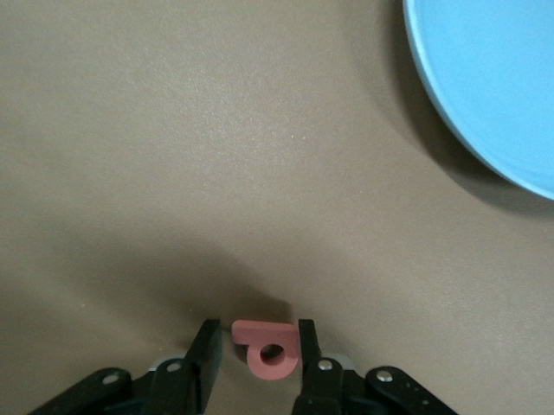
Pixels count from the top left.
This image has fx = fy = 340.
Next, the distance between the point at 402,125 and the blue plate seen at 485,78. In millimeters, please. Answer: about 48 mm
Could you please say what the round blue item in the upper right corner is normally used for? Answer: It looks like a plate, which is normally used for serving or holding food.
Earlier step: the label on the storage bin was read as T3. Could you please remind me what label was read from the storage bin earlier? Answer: The label read from the storage bin was T3.
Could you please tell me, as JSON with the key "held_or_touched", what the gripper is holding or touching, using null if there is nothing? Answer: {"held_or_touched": "small pink piece with a round hole"}
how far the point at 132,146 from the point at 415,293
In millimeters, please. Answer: about 154 mm
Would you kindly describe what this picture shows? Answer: A black two-fingered gripper has a small pink piece with a round hole between its fingertips above a plain beige-brown surface, with part of a light blue plate in the upper right corner.
